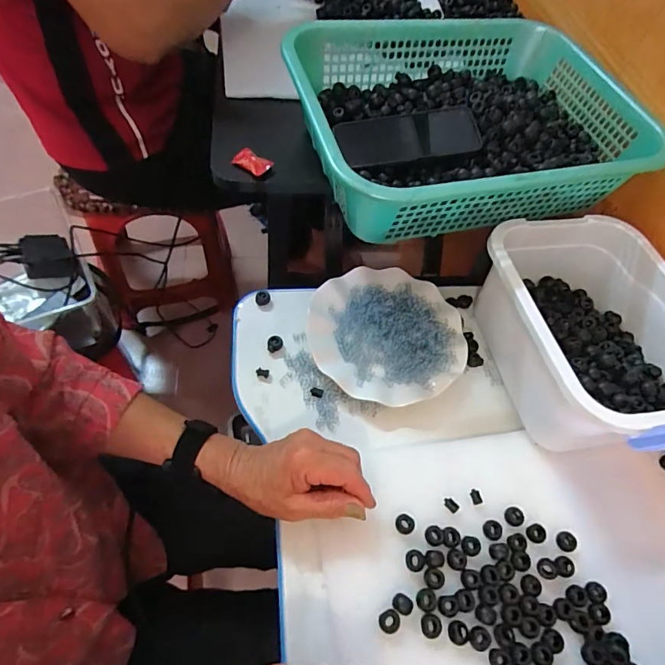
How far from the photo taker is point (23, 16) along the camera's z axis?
60.6 cm

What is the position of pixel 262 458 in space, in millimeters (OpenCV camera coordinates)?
(-63, 112, 396)

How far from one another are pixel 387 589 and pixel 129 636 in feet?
0.886

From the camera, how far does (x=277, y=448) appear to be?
15.65 inches

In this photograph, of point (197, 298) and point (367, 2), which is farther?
point (197, 298)

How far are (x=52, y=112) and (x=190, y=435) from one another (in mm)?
659

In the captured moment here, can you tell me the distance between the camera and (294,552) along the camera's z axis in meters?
0.410

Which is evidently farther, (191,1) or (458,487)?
(191,1)

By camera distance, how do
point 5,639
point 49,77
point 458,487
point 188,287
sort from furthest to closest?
point 188,287
point 49,77
point 458,487
point 5,639

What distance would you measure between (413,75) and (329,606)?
641 millimetres

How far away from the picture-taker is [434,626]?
1.223ft

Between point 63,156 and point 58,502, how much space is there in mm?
693

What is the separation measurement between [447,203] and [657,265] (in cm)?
25.0

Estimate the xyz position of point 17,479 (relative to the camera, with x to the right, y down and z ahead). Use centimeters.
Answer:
(-22.1, 10.3, 31.2)

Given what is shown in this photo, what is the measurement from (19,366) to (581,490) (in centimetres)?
52.3

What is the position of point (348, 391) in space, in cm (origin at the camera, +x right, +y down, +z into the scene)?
(1.7, 6.4, 47.9)

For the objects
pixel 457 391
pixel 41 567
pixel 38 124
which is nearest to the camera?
pixel 41 567

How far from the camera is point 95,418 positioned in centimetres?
38.8

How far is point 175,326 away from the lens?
1.249m

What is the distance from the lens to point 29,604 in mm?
320

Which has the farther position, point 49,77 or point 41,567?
point 49,77

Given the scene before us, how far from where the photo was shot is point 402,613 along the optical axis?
0.374m

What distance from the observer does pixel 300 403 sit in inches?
18.96
